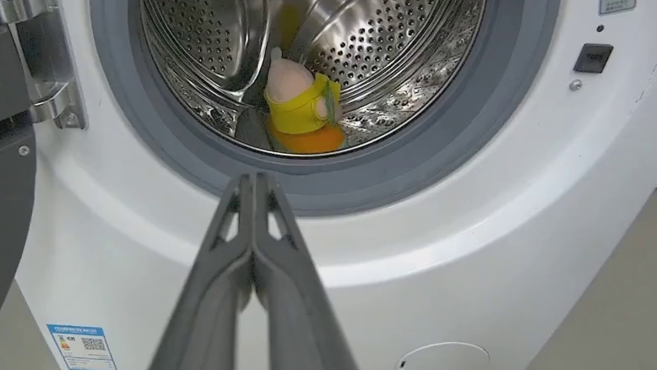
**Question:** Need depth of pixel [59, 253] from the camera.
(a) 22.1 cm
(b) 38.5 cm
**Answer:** b

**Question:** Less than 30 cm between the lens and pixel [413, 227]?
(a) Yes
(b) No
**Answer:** b

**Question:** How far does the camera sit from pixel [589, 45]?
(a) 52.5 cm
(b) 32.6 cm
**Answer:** b

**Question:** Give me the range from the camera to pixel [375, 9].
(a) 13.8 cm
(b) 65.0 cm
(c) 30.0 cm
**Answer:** b

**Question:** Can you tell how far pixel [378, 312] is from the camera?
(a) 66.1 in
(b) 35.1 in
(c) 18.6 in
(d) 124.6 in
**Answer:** c

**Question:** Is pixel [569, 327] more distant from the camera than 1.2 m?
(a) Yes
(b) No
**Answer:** b

